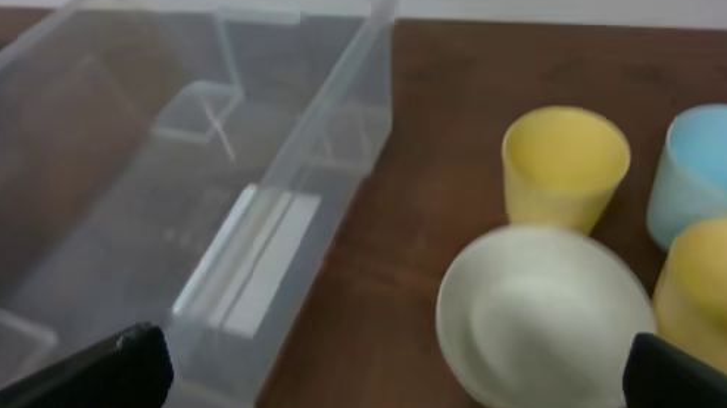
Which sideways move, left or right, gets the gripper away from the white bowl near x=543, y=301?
Left.
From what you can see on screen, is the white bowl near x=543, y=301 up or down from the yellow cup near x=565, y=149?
Down.
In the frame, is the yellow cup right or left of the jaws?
Right.
